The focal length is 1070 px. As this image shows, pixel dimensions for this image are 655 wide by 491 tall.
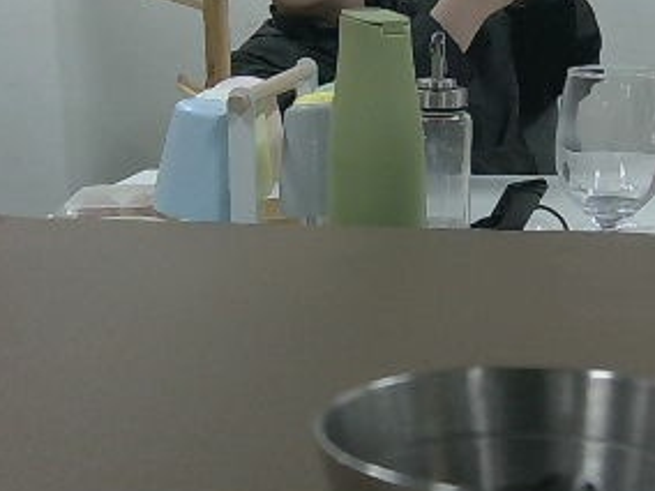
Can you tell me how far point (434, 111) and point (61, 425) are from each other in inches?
20.61

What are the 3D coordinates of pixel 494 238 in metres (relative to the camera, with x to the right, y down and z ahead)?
(0.101, -0.004, 0.643)

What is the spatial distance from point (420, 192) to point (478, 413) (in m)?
0.484

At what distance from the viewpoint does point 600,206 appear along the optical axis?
714mm

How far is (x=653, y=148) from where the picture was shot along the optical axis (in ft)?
2.303

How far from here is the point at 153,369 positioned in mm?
460

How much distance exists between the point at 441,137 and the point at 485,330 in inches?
15.96

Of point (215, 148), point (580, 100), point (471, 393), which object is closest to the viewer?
point (471, 393)

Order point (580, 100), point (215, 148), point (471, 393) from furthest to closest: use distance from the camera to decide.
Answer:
point (215, 148)
point (580, 100)
point (471, 393)

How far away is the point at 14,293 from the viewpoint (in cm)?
57.0

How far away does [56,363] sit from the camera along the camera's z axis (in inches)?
18.62

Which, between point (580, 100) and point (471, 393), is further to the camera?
point (580, 100)

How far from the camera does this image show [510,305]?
1.715 ft

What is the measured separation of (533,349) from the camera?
18.24 inches

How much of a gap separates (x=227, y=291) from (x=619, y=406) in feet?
1.076

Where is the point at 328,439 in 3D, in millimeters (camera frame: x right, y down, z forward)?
(0, 41, 232)

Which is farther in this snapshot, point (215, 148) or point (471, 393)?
point (215, 148)

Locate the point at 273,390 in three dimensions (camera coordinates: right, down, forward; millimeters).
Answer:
(-21, 57, 432)

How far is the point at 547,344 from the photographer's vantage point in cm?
46.9

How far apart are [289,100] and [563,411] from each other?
73.5 centimetres

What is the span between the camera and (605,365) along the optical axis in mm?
442

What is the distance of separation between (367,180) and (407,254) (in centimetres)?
11.9
